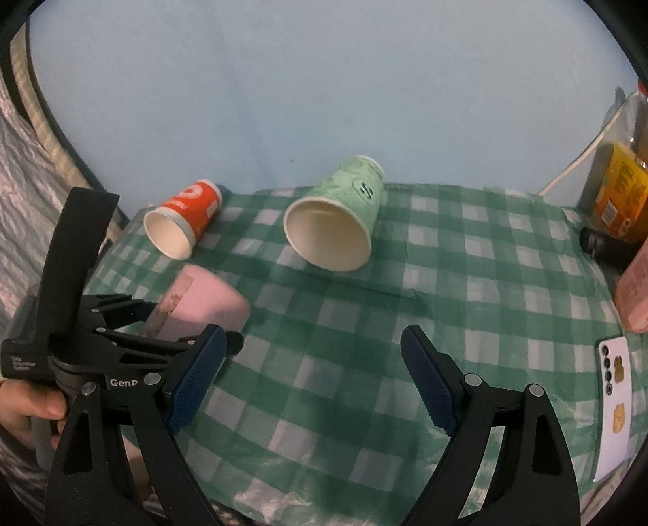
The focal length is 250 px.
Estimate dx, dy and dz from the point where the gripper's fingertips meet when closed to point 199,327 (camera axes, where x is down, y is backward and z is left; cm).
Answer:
(0.9, -3.2, 8.2)

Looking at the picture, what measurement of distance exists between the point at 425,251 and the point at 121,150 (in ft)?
1.90

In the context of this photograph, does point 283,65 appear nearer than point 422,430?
No

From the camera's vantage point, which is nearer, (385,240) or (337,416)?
(337,416)

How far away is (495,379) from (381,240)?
18.9 centimetres

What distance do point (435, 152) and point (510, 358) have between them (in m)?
0.25

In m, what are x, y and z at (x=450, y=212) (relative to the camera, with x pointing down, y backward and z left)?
(-0.063, -0.277, -0.172)

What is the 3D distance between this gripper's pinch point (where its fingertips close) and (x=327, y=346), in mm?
89

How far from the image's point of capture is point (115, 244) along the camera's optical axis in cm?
41.9

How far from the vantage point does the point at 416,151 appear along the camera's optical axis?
27.9 centimetres

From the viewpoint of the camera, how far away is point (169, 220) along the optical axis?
1.097 ft

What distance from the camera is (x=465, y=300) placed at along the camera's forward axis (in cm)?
20.4

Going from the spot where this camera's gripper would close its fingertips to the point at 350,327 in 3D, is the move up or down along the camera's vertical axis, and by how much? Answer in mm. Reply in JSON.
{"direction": "down", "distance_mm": 21}

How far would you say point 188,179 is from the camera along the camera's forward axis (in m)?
0.41

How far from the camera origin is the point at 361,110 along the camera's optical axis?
256mm

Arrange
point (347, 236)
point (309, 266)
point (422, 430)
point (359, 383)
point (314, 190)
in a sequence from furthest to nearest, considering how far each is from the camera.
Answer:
point (309, 266)
point (347, 236)
point (314, 190)
point (359, 383)
point (422, 430)

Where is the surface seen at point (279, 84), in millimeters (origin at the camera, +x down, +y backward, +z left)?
(-218, -247, 42)

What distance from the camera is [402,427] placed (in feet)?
0.50

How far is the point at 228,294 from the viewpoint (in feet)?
0.58

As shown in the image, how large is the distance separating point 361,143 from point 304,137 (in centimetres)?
7.6

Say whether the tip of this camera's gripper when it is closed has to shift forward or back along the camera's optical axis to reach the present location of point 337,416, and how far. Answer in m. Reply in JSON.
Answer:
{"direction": "forward", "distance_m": 0.039}

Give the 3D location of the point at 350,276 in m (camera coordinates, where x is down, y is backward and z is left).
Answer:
(0.014, -0.251, -0.037)

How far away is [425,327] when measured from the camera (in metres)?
0.20

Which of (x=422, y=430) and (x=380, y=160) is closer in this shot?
(x=422, y=430)

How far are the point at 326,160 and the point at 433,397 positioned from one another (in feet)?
1.04

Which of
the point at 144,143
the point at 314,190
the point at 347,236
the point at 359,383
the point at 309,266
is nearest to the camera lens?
the point at 359,383
